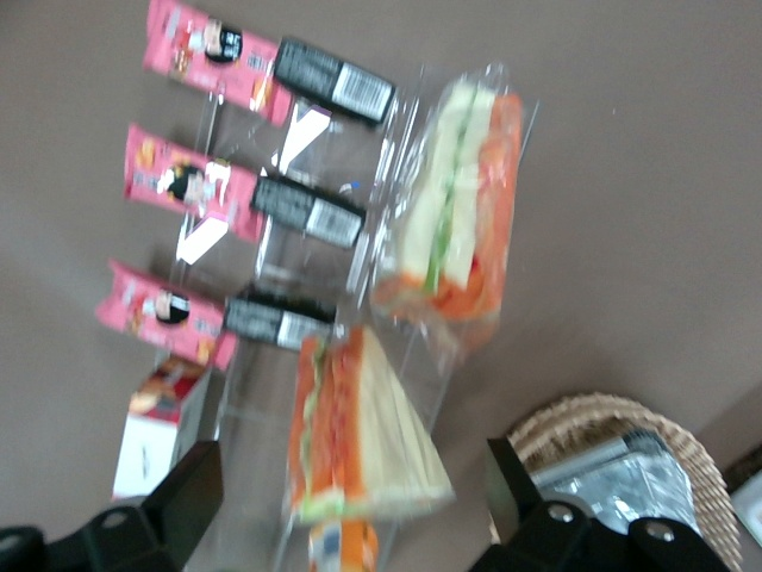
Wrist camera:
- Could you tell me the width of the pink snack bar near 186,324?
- That'd be about 5.3cm.
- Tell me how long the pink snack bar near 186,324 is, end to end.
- About 11.2cm, I think.
